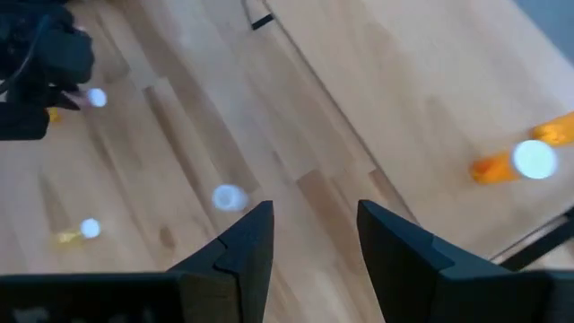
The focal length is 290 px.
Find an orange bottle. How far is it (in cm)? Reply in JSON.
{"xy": [529, 161], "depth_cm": 19.1}
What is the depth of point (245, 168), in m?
0.424
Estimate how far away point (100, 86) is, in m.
0.463
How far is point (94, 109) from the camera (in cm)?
45.6
